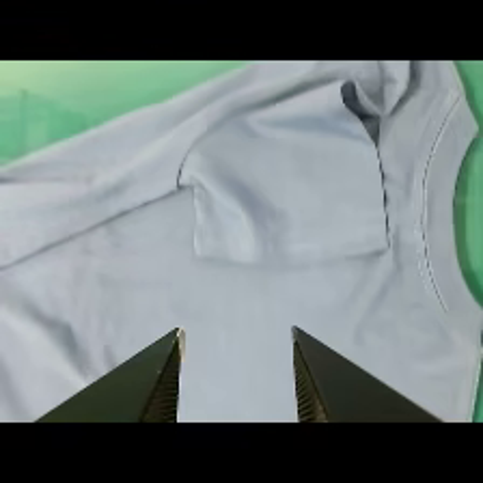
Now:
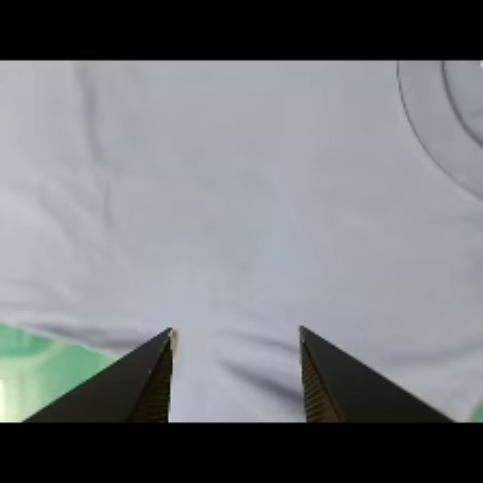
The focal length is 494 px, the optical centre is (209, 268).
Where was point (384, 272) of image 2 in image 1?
hidden
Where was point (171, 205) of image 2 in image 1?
[191, 365]
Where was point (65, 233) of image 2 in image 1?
hidden
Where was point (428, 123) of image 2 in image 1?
[376, 297]
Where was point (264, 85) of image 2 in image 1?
[258, 273]
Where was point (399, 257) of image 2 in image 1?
hidden
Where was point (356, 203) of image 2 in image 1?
hidden
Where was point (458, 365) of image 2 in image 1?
out of view
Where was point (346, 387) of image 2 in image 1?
on the gripper
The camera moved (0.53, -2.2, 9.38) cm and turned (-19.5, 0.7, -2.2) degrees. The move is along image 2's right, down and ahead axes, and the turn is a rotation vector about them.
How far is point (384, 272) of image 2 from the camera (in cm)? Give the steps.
Same point in image 1: hidden, so can't triangulate
Depth by eye ~ 30.1 cm
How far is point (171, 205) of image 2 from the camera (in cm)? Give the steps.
Same point in image 1: (191, 365)
Lens distortion: small
Corrected for the turn = (191, 365) rotated by (19.5, -0.7, 2.2) degrees = (185, 194)
Disparity in x = 185 - 171 = 14 px
Pixels from centre = 185 - 209 = -24 px
Depth = (focal length * move right - pixels from centre * move ahead) / disparity = (494 * 0.53 - (-24) * 9.38) / 14 = (261.82 - (-225.12)) / 14 = 486.94 / 14 = 34.8 cm
